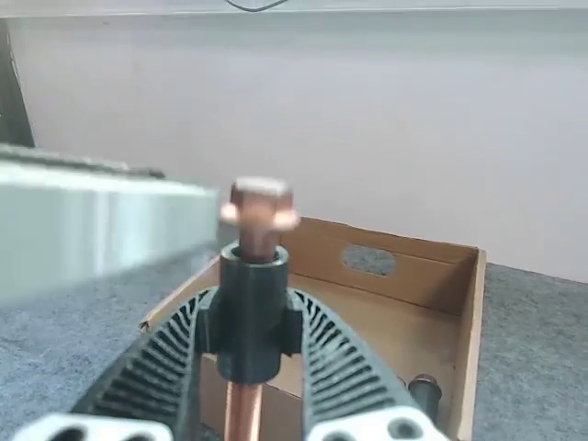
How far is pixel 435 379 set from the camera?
0.905ft

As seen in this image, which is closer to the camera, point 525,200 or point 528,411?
point 528,411

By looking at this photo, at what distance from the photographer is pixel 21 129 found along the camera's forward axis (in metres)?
0.65

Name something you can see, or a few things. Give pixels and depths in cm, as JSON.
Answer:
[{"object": "black sleeve", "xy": [247, 321], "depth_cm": 11.0}, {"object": "copper bolt", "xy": [261, 206], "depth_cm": 10.1}]

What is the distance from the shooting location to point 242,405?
0.389ft

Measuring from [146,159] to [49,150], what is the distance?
0.20m

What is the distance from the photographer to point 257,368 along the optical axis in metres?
0.11

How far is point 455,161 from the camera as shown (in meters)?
0.41

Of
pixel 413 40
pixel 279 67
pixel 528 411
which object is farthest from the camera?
pixel 279 67

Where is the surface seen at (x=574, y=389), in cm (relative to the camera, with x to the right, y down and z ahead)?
(19.5, 12.0, 29.4)

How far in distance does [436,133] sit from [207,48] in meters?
0.27

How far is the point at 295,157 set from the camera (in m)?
0.48

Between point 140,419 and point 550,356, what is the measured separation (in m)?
0.34

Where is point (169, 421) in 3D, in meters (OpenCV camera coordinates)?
(-0.024, 0.037, 0.077)

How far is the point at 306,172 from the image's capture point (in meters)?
0.48

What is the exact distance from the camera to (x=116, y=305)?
1.249 feet

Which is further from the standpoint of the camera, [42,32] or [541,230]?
[42,32]

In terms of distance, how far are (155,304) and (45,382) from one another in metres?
0.11
